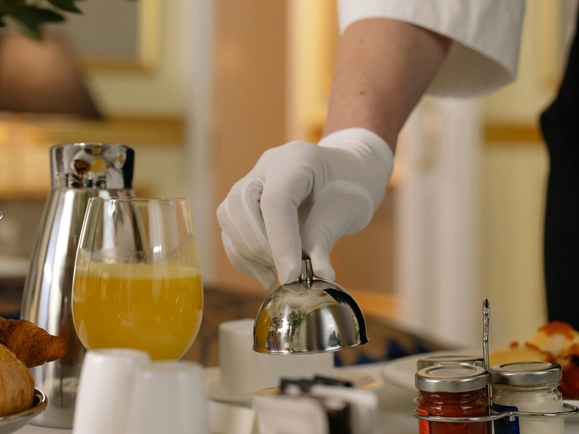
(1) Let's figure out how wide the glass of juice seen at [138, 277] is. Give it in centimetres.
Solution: 8.4cm wide.
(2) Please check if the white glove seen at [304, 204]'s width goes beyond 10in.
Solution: no
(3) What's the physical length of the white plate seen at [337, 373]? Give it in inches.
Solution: It comes to about 5.0in.
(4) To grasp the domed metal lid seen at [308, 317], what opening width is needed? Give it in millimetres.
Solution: Something like 65mm.
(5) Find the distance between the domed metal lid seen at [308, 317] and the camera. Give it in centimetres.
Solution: 98.7cm.
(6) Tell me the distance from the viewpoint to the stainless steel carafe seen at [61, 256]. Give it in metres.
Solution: 1.169m, roughly.
